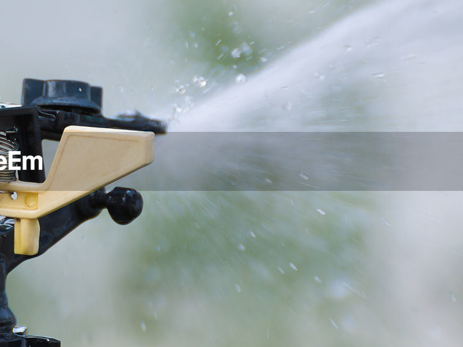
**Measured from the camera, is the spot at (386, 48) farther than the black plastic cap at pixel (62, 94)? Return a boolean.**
True

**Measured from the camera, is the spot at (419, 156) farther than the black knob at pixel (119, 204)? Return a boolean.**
True

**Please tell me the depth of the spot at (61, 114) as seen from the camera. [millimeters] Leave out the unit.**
283

